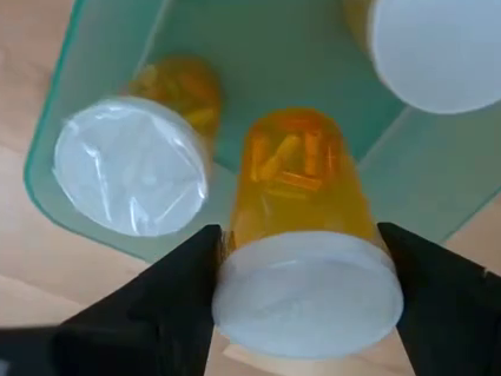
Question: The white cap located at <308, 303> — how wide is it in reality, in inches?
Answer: around 1.5 inches

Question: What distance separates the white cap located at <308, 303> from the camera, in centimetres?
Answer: around 8.1 centimetres

